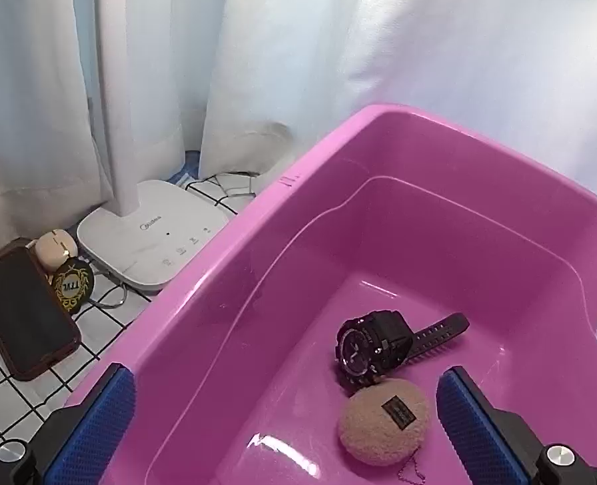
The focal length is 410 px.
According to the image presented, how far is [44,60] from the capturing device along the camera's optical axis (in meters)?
0.271

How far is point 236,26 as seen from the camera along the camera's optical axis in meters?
0.365

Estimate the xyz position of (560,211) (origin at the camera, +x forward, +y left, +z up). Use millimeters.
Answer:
(293, -221, 28)

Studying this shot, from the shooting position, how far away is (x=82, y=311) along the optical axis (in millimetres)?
347

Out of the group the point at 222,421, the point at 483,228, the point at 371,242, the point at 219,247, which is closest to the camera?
the point at 219,247

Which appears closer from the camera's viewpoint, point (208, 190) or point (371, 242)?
point (371, 242)

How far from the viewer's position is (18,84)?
0.278m

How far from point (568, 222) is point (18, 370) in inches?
19.23

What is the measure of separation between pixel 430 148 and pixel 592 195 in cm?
14.8

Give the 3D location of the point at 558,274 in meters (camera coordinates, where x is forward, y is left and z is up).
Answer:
(0.314, -0.235, -0.026)

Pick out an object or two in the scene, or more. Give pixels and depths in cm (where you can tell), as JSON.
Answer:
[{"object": "black wristwatch", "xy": [370, 348], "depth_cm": 29.3}, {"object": "dark phone", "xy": [27, 314], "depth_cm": 32.1}, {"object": "beige charm", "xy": [57, 248], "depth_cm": 37.2}, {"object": "round black badge", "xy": [72, 286], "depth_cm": 35.8}, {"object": "pink plastic tub", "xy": [220, 271], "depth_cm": 16.8}, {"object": "small chain", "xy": [419, 480]}]

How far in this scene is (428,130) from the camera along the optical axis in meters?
0.318

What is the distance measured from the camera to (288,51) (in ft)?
1.337

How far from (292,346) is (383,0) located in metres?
0.279

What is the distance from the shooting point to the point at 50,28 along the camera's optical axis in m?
0.255

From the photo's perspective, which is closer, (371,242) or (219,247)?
(219,247)

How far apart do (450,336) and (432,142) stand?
178mm

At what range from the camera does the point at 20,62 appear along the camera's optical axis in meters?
0.264
